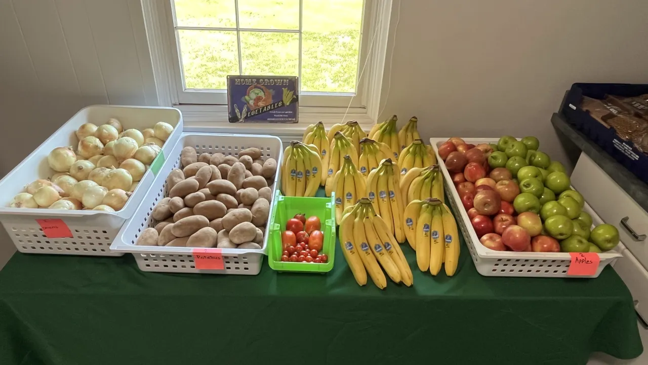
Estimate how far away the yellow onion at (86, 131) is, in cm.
145.3
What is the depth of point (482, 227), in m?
1.216
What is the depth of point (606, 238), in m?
1.164
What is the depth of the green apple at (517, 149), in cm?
141.5
